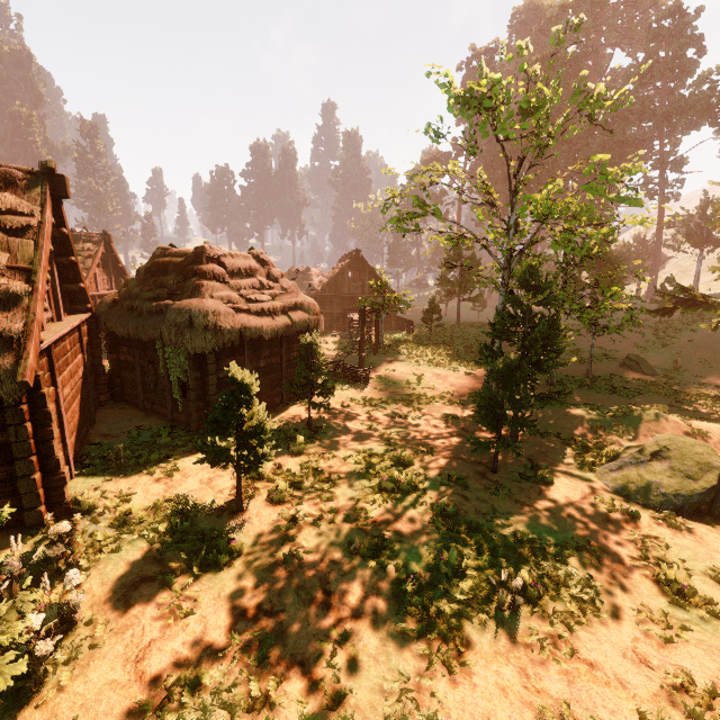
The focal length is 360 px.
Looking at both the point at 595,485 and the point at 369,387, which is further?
the point at 369,387

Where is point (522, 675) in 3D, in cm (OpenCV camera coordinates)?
(241, 467, 533)

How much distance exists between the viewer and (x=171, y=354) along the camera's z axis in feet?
42.0

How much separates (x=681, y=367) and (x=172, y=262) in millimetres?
30133

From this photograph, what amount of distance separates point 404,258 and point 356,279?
42409 millimetres

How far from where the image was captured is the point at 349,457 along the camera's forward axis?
11711 mm

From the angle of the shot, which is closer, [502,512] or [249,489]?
[502,512]

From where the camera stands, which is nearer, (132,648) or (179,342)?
(132,648)

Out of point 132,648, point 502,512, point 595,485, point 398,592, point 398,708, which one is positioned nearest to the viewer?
point 398,708

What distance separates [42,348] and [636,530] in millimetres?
14149

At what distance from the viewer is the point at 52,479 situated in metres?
7.78

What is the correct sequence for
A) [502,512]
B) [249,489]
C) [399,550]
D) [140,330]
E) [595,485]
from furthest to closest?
[140,330] > [595,485] > [249,489] > [502,512] > [399,550]

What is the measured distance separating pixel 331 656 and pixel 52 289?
1233 cm

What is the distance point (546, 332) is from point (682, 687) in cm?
881

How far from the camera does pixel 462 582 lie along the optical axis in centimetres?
691

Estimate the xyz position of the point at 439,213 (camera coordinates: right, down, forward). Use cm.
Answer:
(390, -721, 1769)

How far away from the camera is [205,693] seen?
16.5 feet

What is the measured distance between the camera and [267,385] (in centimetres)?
1502

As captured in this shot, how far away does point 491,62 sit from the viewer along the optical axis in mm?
51875

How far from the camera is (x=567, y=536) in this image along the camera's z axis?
8.30 meters

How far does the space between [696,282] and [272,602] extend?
154 ft

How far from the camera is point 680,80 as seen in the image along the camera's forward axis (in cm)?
3881

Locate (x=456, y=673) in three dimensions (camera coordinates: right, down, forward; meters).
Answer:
(1.41, 4.59, 5.27)
